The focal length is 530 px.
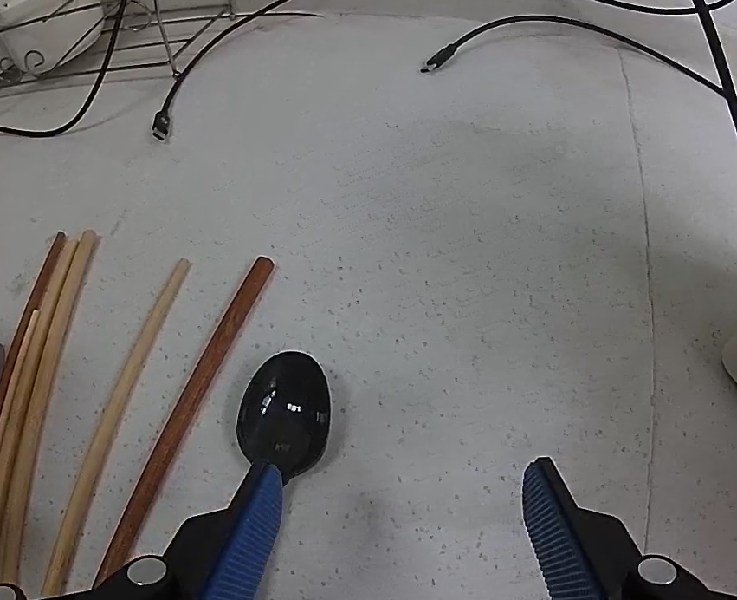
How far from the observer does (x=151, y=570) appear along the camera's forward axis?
0.073 m

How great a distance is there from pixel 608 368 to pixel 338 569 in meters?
0.119

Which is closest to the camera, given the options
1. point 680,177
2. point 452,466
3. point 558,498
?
point 558,498

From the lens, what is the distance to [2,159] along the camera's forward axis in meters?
0.312

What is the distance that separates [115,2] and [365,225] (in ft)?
1.181

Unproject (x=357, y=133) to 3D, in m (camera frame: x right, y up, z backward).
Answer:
(-0.007, 0.088, -0.271)

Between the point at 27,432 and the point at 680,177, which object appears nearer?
the point at 27,432

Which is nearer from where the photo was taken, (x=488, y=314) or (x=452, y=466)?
(x=452, y=466)

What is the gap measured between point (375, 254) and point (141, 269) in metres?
0.108

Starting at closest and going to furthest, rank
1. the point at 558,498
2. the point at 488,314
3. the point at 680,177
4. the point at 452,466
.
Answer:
the point at 558,498 < the point at 452,466 < the point at 488,314 < the point at 680,177

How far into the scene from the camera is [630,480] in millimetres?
156

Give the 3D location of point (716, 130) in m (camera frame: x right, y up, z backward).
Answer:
(0.210, 0.108, -0.263)

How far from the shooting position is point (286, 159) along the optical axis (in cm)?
26.4

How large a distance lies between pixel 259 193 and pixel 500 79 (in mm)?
161

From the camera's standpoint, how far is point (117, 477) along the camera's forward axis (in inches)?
6.81

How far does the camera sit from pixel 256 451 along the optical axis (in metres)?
0.166

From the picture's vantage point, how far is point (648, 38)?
308mm

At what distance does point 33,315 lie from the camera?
21.6 cm

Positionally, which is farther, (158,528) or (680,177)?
(680,177)

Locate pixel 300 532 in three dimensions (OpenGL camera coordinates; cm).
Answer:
(-2.2, -7.4, -15.8)

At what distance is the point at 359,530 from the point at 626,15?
36.0 cm

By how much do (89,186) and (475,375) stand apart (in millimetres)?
236

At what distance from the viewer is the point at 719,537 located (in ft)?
0.457
